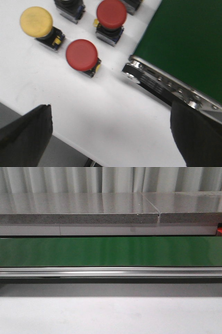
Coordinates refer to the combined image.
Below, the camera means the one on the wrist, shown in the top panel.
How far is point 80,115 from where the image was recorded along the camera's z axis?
26.1cm

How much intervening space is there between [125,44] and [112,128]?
0.442 ft

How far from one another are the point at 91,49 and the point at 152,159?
187mm

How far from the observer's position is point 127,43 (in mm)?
281

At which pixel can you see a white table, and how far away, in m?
(104, 111), 0.264 m

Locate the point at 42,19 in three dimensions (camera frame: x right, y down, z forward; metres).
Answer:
(-0.081, -0.066, 0.203)

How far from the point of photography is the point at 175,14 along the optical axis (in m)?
0.22

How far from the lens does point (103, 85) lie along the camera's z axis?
0.885 feet

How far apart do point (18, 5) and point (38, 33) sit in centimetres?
12.3

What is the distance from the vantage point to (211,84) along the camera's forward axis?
8.16 inches

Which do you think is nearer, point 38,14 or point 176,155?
point 38,14

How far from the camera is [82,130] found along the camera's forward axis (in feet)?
0.85

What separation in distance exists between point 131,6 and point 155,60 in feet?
0.36

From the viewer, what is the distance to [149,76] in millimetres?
225

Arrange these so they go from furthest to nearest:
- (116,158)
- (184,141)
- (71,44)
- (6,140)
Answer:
(116,158), (71,44), (184,141), (6,140)

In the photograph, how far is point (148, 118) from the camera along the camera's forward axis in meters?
0.27

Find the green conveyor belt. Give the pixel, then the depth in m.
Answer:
[184,42], 0.213 m

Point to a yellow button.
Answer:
[36, 22]

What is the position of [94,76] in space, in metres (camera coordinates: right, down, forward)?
(-0.026, 0.002, 0.271)

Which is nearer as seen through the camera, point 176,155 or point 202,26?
point 202,26
